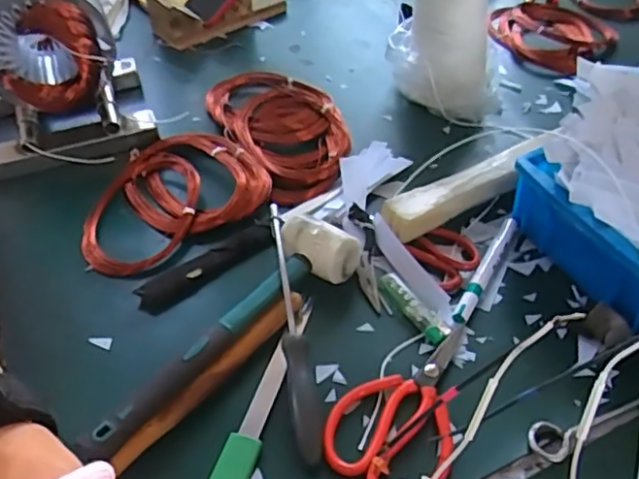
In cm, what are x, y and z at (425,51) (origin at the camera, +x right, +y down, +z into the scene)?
(12.8, -22.7, 74.4)

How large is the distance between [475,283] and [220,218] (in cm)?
26.2

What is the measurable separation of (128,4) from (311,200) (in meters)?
0.546

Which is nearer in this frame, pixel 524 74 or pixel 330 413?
pixel 330 413

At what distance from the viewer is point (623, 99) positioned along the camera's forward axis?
1.911ft

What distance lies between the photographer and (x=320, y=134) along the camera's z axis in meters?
0.725

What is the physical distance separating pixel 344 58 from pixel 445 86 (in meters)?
0.197

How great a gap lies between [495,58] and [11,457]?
0.780m

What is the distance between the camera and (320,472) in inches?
17.62

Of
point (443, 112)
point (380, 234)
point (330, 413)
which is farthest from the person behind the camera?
point (443, 112)

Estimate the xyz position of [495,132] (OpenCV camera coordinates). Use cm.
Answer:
(21.2, -12.9, 74.1)

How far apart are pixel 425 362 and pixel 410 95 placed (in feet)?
1.286

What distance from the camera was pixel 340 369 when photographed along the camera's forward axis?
0.512m

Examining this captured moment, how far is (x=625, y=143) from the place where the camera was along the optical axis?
575mm

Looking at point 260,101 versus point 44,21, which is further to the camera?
point 260,101

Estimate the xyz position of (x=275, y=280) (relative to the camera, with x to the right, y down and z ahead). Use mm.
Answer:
(-39, 36, 540)

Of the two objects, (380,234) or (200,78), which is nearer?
(380,234)

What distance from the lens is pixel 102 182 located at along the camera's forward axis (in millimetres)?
709

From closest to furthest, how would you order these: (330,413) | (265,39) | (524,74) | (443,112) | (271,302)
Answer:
(330,413)
(271,302)
(443,112)
(524,74)
(265,39)

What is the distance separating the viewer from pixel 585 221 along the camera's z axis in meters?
0.506

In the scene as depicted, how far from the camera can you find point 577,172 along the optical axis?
0.548m

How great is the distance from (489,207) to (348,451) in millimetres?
307

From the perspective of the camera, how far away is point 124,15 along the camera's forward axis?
975 millimetres
